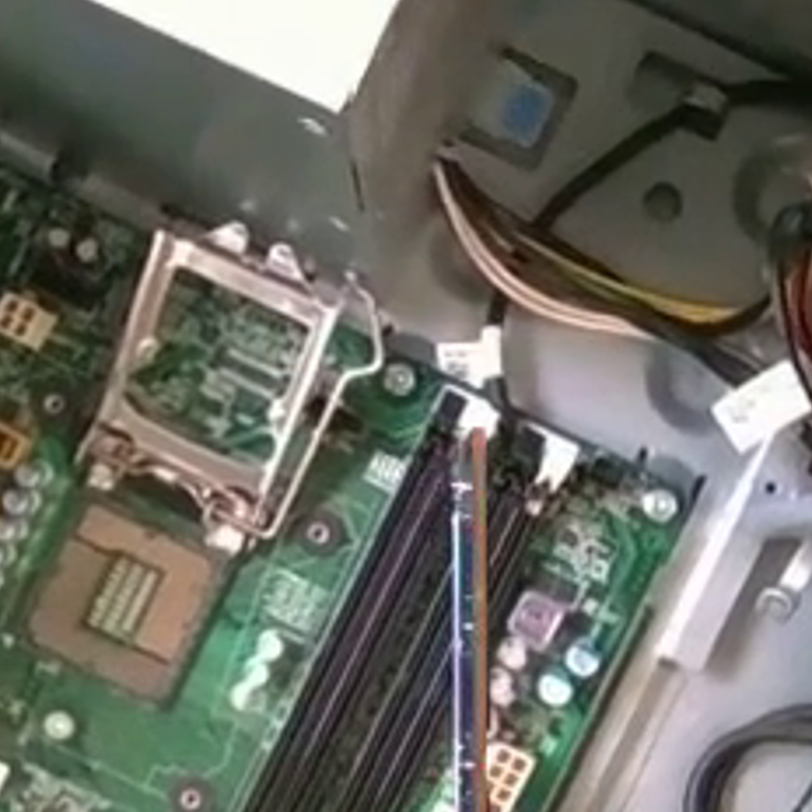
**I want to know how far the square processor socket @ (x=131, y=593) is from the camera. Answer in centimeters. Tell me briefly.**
About 35.0 centimeters from the camera.

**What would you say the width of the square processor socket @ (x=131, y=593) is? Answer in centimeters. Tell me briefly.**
Close to 4.1 centimeters.

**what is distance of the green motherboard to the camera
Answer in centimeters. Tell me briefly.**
That's 35.2 centimeters.

